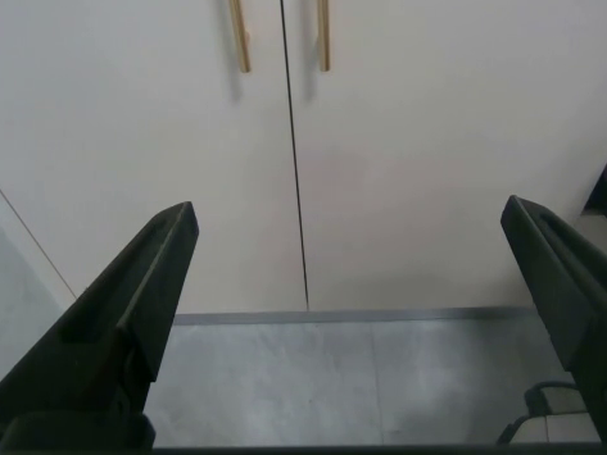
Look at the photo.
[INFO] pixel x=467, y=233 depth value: 21.8 inches.
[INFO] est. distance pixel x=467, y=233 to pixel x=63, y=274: 23.0 inches.
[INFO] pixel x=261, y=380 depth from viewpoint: 27.3 inches.
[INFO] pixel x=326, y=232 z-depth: 21.5 inches.
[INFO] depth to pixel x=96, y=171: 19.1 inches.
